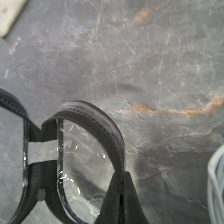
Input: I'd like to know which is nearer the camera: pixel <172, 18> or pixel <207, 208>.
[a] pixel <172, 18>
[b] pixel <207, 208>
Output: b
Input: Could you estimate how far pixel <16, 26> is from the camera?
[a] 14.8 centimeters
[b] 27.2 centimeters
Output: b
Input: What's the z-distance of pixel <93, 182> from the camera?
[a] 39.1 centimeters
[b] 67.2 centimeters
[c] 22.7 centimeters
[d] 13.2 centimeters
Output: d
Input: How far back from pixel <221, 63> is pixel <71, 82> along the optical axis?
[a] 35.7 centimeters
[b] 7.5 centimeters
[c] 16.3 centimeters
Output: b
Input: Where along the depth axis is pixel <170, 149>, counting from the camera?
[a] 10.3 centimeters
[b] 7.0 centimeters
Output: a
